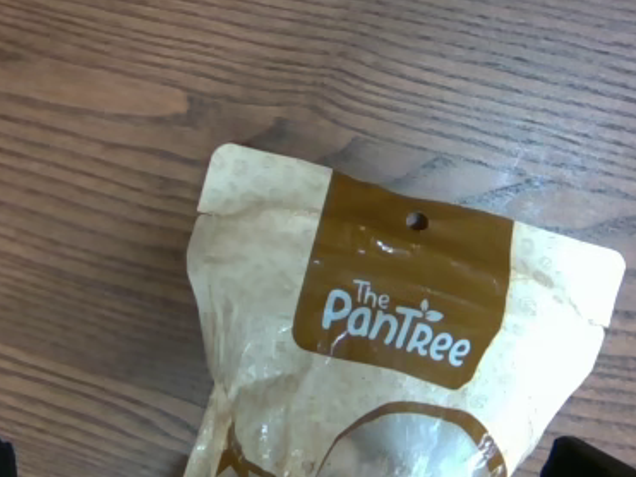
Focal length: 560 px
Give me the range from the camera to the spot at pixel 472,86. 21.2 centimeters.
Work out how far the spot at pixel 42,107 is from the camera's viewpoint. 22.1 centimeters.
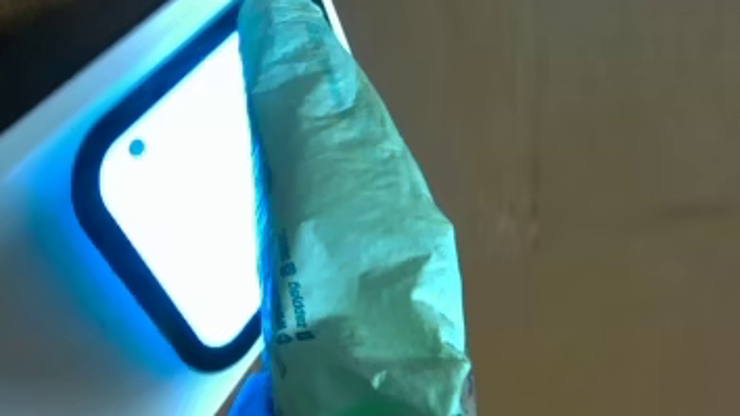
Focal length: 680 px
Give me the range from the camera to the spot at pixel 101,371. 13.2 centimeters.
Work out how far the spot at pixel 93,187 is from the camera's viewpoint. 12.1 centimeters.
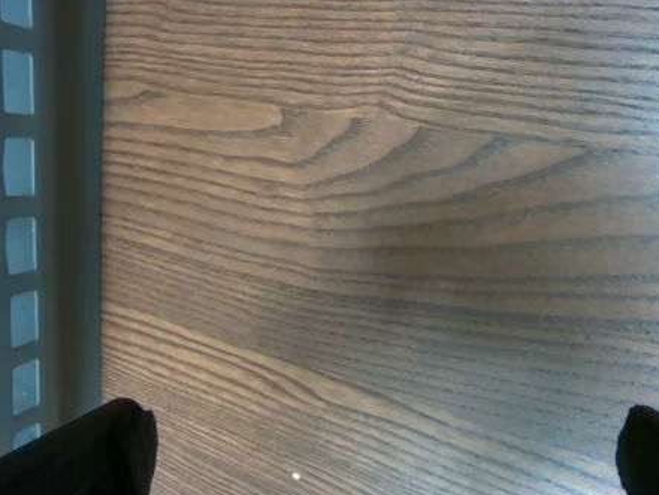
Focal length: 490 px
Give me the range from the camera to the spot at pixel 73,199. 27.0 centimeters.
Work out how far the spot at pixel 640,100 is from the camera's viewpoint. 15.9 centimeters.
